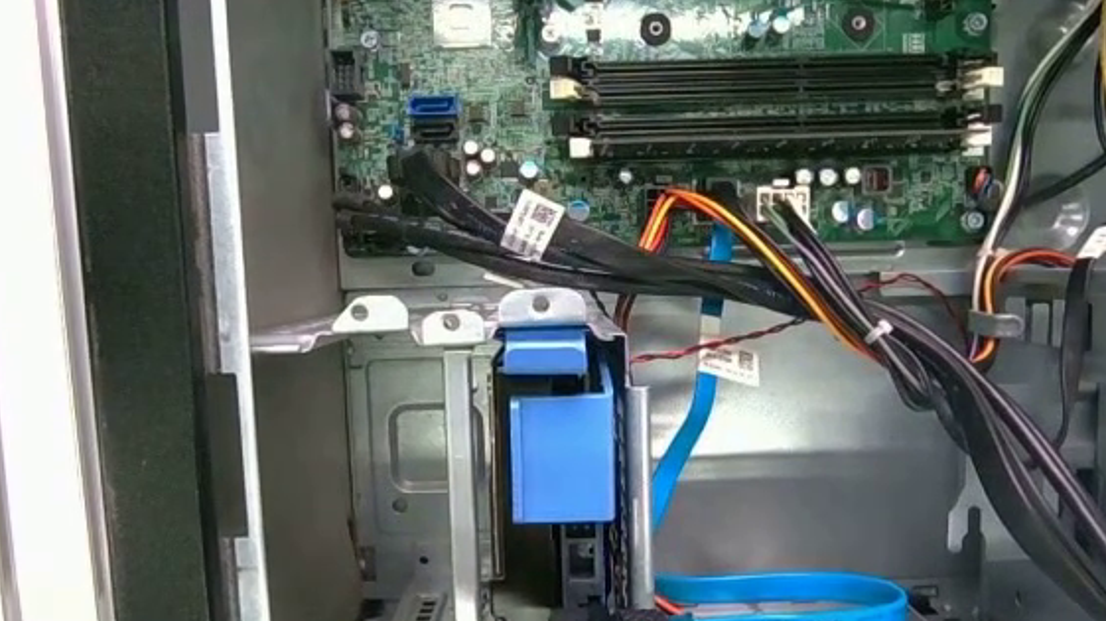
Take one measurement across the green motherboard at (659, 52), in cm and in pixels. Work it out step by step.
Actual size ≈ 23.8 cm
Endpoints: (330, 52), (988, 52)
Size in pixels = 988 - 330 = 658 px
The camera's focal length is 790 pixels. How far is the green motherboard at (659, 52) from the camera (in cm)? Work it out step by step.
Distance = focal length * actual size / size in pixels = 790 * 23.8 / 658 = 28.6 cm
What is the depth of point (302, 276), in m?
0.24
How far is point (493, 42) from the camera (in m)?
0.29
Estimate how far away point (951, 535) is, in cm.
26.3
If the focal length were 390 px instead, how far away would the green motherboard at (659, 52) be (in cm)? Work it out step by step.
Distance = focal length * actual size / size in pixels = 390 * 23.8 / 658 = 14.1 cm
